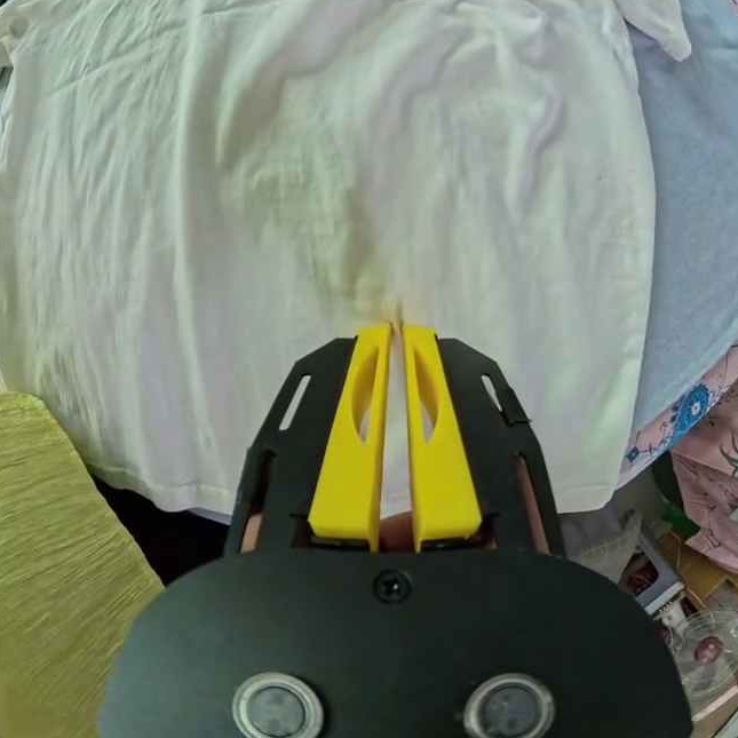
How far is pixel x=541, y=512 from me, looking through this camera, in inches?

About 2.4 in from the camera.

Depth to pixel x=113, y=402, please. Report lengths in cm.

The camera is 22.1 cm from pixel x=113, y=402.

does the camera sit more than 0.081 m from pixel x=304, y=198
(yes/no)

yes

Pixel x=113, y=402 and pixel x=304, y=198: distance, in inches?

Estimated: 8.8 in.

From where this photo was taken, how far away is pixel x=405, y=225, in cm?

It's about 17.4 cm away.

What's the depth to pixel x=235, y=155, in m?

Looks like 0.162 m.

